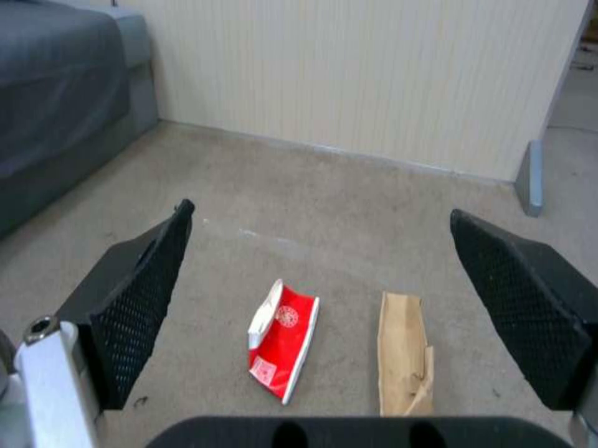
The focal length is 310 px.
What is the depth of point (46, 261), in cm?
63.2
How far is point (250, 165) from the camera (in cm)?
95.3
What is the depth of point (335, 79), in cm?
94.6
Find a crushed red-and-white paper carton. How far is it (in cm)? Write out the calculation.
Pixel: (283, 324)
Edge pixels: (248, 329), (306, 351)
Apparent span = √((306 - 248)² + (351 - 329)²) = 62 px
True span ≈ 10.1 cm
Distance from the camera = focal length × true span / apparent span = 310 × 10.1 / 62 = 50.5 cm
